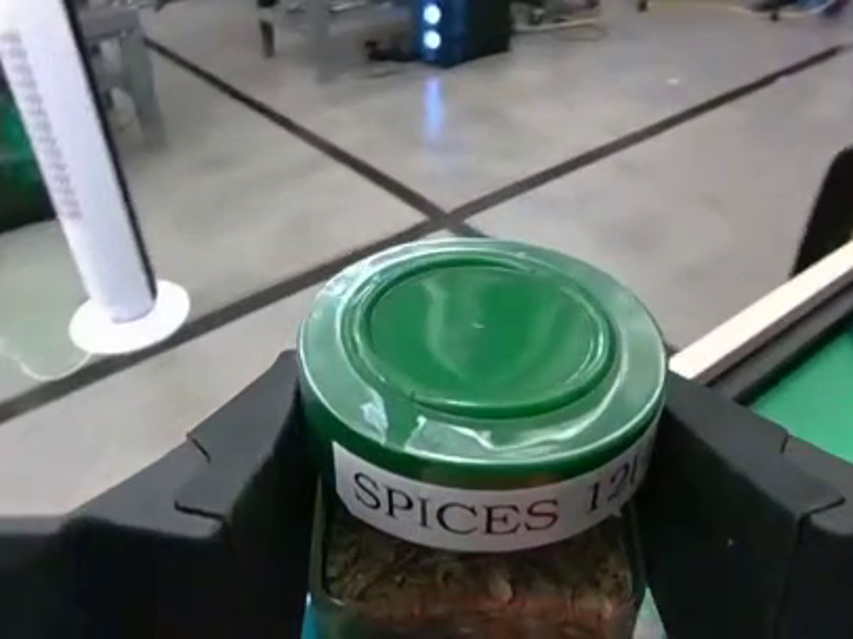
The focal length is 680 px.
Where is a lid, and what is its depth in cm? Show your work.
Position in the image: (484, 347)
Opposite edges: (301, 363), (664, 363)
Apparent span = 664 - 301 = 363 px
Actual span: about 4.3 cm
Depth = focal length * actual span / apparent span = 680 * 4.3 / 363 = 8.1 cm
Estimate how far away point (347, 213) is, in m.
2.27
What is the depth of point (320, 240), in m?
2.12
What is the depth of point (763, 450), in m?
0.07
